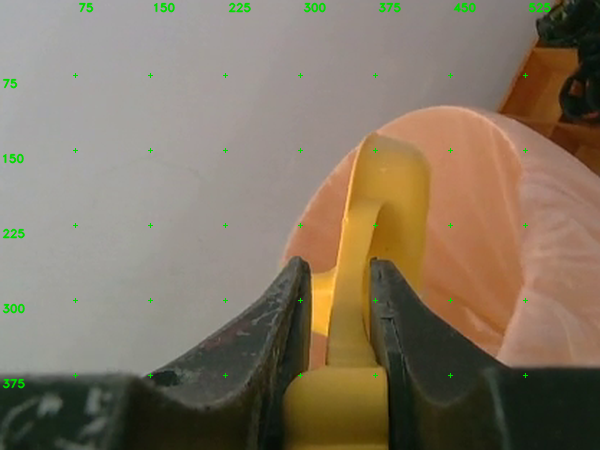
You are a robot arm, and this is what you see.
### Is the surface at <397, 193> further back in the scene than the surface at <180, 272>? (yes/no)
no

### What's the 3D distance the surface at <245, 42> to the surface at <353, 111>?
about 138 mm

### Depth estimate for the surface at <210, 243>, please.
about 630 mm

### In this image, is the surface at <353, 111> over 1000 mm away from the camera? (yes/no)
no

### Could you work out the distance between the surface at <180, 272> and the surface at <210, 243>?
about 46 mm

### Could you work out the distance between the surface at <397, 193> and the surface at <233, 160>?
about 405 mm

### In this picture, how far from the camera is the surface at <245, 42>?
about 541 mm

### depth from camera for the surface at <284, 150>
about 603 mm

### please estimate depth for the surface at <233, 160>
about 593 mm

